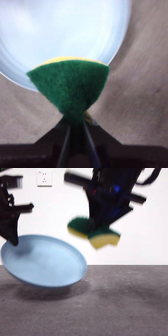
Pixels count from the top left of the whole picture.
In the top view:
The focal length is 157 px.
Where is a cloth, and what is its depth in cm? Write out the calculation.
Location: (70, 85)
Edges: (50, 101), (94, 60)
Apparent span = √((94 - 50)² + (101 - 60)²) = 60 px
Real span ≈ 4.3 cm
Depth = focal length · real span / apparent span = 157 · 4.3 / 60 = 11.3 cm
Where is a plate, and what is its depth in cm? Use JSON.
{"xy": [46, 31], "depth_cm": 28.9}
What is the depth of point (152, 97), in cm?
26.2
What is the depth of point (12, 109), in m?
0.26
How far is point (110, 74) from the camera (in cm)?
27.5
